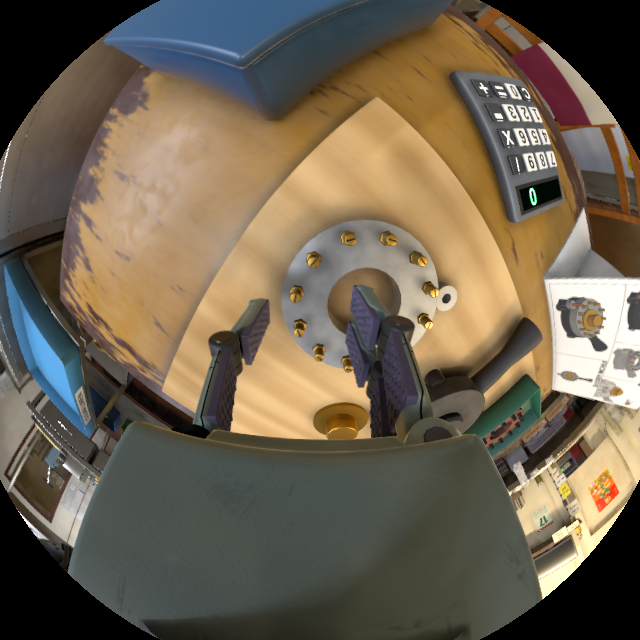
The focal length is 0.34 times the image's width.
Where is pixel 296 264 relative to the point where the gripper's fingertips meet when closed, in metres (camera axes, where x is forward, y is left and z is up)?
(0.019, 0.010, 0.043)

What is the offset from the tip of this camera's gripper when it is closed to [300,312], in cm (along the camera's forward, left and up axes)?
(3.7, 0.8, 0.9)

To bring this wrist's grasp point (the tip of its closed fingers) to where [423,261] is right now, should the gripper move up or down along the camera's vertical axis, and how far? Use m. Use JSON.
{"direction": "up", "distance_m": 0.044}

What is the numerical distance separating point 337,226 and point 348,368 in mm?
112

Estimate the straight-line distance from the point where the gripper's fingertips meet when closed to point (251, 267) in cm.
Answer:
7.9

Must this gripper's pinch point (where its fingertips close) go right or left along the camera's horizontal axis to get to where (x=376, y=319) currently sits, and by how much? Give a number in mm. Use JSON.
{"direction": "right", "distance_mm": 32}

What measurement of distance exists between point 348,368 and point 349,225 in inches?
4.43

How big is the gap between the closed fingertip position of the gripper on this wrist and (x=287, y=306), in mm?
41

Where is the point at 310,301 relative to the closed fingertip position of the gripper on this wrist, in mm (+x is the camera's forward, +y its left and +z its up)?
(33, 0, 17)

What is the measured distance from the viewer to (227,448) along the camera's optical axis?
0.107 ft

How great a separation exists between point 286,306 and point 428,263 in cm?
11.7

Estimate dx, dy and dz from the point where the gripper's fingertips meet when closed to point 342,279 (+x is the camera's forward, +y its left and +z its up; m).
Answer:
(0.046, -0.025, 0.037)

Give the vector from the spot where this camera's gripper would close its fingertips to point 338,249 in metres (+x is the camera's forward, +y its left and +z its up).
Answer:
(0.015, -0.020, 0.053)

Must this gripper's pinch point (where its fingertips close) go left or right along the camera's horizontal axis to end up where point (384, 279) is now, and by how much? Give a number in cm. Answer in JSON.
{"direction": "right", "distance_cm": 6.2}

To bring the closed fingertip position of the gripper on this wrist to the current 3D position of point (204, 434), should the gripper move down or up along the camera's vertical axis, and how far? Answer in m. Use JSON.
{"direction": "down", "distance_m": 0.029}

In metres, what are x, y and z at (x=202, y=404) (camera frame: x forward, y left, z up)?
(0.063, 0.040, -0.029)

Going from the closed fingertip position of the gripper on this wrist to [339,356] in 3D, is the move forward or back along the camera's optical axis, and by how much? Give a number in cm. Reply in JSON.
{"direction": "forward", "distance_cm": 5.7}

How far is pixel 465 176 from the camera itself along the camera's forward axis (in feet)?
0.457

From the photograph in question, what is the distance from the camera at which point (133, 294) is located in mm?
186

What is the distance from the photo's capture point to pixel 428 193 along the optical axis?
5.56 inches
